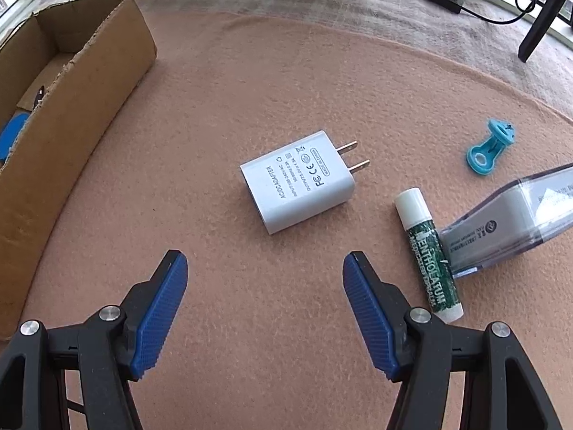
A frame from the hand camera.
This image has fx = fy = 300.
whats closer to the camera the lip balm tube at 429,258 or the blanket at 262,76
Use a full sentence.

Comparing the lip balm tube at 429,258 and the blanket at 262,76, the smaller distance from the camera belongs to the lip balm tube.

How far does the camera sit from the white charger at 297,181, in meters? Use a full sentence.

The white charger at 297,181 appears at a camera distance of 0.137 m.

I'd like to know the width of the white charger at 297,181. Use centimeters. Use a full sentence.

The estimated width of the white charger at 297,181 is 4.6 cm.

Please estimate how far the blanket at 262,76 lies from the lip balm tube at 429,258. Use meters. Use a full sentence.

The estimated distance from the lip balm tube at 429,258 to the blanket at 262,76 is 0.157 m.

